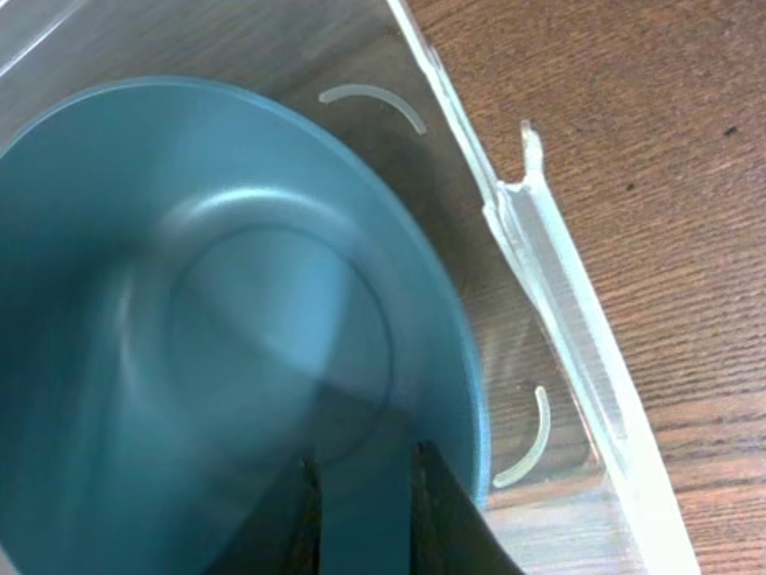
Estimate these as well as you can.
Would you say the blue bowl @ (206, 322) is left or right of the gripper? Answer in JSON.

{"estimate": "left"}

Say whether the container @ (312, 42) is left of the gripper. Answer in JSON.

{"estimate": true}

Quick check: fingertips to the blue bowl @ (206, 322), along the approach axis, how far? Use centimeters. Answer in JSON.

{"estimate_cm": 10.1}

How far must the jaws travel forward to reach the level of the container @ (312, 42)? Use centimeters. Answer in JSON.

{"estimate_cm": 13.0}

